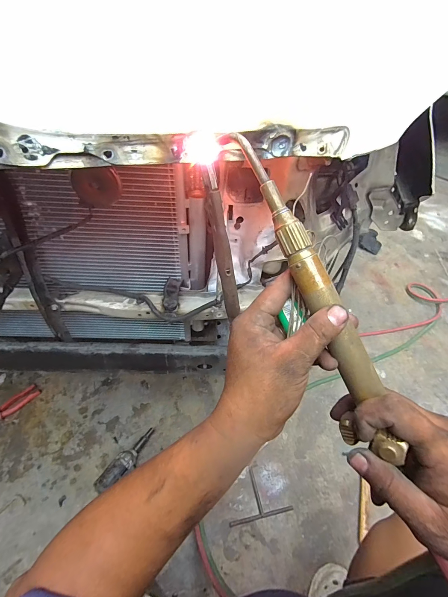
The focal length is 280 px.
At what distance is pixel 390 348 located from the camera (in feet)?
3.787

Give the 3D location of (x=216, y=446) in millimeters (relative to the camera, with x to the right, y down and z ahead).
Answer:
(-6, 118, 227)

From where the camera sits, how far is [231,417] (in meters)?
0.225

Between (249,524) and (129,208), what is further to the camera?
(249,524)

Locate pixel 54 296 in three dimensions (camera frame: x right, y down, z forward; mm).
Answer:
(-358, -5, 603)

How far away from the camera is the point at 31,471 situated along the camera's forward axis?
803 millimetres

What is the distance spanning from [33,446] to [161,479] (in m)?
0.838

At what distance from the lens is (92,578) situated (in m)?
0.233

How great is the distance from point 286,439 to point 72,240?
32.87 inches

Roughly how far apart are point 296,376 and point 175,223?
0.405 m

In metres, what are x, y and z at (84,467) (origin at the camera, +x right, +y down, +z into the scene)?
(-0.404, 0.489, 0.820)

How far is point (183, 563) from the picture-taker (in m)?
0.698

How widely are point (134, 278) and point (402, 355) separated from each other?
3.537 ft

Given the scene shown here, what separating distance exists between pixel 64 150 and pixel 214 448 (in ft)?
1.029

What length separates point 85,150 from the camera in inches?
11.39

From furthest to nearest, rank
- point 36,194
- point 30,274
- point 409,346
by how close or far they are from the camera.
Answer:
point 409,346 → point 30,274 → point 36,194

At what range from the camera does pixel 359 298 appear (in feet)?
4.388

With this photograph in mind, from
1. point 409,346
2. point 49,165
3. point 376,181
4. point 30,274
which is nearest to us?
point 49,165

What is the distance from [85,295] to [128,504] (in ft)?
1.548

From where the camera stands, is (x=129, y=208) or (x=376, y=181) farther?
(x=376, y=181)

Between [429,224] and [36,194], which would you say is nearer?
[36,194]

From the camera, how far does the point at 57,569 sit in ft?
0.789

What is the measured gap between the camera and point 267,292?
26.2 cm
